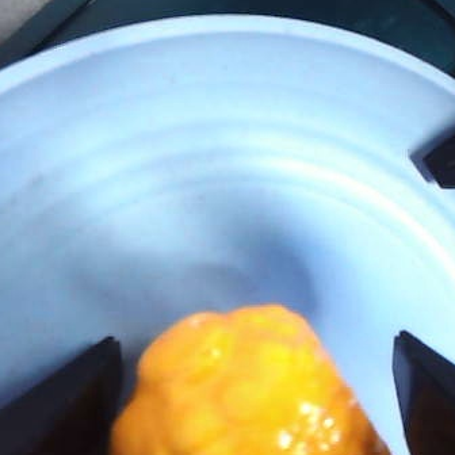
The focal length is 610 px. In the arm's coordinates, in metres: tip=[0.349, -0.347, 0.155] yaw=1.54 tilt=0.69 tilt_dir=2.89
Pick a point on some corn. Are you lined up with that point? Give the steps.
Corn: at (249, 421)
Where the gripper would land if it went straight down: (264, 351)
Error right in the image ≈ -0.007 m
Error up in the image ≈ -0.012 m
Image right, in the arm's axes = (cos(yaw), sin(yaw)) = (cos(1.54), sin(1.54)) = (0.031, 1.000)
Image up, in the arm's axes = (-sin(yaw), cos(yaw)) = (-1.000, 0.031)
Move = error right × image right + error up × image up = -0.007 × (0.031, 1.000) + (-0.012) × (-1.000, 0.031) = (0.012, -0.007) m
Target = tip + move = (0.349, -0.347) + (0.012, -0.007) = (0.361, -0.354) m
Length of the move = √(0.012² + (-0.007)²) = 0.014 m
Lined up (within 0.02 m)? 0.014 < 0.02, so yes
